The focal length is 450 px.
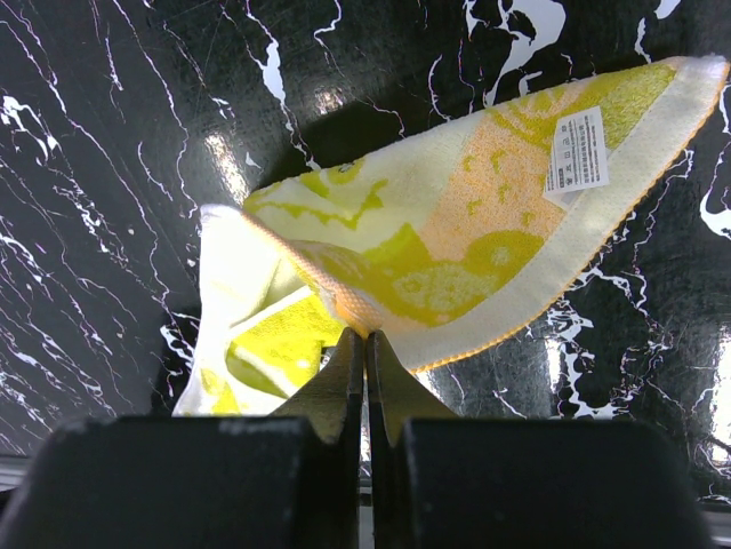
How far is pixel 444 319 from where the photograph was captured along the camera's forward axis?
203 millimetres

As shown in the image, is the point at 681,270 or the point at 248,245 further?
the point at 248,245

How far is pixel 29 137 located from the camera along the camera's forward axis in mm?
298

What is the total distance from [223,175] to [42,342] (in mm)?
316

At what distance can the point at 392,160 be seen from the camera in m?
0.231

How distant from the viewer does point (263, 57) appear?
0.749 ft

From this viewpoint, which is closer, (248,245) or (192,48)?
(192,48)

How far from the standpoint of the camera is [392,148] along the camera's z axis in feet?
0.760

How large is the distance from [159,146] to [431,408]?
0.262 m

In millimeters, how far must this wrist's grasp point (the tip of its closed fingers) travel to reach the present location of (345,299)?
14

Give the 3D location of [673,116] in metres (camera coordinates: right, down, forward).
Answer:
(0.119, -0.064, 0.173)

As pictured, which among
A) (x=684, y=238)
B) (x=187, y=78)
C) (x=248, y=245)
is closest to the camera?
(x=684, y=238)

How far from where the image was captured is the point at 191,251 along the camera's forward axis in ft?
1.043

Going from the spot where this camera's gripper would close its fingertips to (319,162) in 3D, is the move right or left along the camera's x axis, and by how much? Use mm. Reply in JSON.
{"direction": "left", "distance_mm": 27}

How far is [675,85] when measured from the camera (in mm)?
172

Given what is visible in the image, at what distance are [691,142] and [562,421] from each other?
223 mm

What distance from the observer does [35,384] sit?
49.8cm

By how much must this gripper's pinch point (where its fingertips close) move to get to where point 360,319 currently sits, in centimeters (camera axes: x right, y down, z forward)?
(-0.1, -0.6, -0.5)

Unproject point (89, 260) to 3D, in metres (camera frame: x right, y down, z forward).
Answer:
(-0.223, -0.015, 0.353)

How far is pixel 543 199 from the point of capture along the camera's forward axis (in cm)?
20.6

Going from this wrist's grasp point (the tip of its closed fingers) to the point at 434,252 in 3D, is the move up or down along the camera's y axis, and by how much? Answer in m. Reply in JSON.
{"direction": "up", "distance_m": 0.033}

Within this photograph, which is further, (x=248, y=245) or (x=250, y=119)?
(x=248, y=245)

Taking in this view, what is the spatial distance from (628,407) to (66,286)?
0.448 m

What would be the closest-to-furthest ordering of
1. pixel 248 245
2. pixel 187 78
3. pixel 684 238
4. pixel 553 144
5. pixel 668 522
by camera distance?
pixel 668 522, pixel 553 144, pixel 684 238, pixel 187 78, pixel 248 245

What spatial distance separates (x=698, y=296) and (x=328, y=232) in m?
0.202

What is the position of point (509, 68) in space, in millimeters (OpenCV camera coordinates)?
(63, -96, 201)

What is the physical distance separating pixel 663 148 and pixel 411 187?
4.29 inches
